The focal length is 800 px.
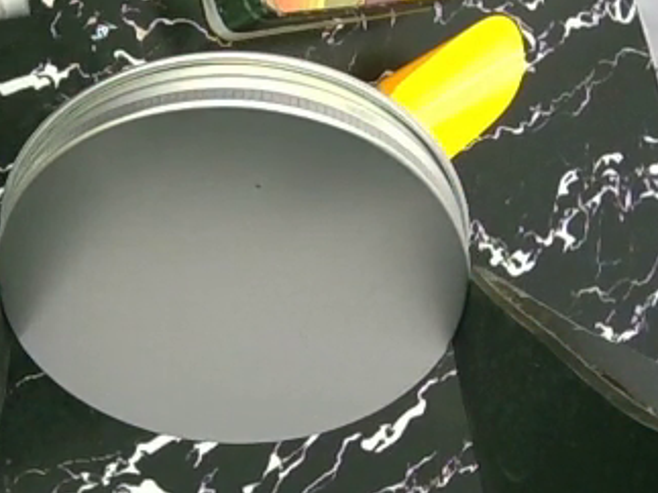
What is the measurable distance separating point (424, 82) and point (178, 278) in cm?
32.7

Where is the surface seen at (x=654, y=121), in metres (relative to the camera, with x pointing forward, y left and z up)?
(0.645, -0.253, 0.099)

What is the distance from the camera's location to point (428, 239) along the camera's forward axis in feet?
0.441

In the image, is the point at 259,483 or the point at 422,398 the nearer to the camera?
the point at 259,483

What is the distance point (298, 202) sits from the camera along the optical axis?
5.01 inches

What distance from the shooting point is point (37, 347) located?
145 millimetres

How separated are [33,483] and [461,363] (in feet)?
0.946

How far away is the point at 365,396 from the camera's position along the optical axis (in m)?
0.159

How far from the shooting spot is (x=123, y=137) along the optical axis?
0.117 meters

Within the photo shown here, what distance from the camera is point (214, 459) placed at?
42.5 centimetres

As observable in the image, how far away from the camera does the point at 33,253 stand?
0.130 m

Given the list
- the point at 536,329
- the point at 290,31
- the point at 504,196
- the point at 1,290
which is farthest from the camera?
the point at 504,196

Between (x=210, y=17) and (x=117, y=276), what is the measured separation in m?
0.307

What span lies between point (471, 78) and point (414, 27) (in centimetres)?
7.1

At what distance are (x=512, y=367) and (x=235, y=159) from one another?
0.167 ft

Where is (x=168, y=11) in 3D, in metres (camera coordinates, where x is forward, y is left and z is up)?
(0.402, 0.084, 0.123)

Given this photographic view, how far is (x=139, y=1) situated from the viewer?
1.287 feet

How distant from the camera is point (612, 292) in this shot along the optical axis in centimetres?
61.5

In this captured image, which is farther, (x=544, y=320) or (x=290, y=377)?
(x=290, y=377)

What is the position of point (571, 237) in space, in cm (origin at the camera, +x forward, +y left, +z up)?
(58.8, -17.0, 0.8)

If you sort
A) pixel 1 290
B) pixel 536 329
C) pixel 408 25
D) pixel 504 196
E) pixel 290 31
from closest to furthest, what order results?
pixel 536 329 → pixel 1 290 → pixel 290 31 → pixel 408 25 → pixel 504 196

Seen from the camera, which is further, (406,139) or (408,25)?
(408,25)

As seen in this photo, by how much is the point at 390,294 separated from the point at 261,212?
0.095ft
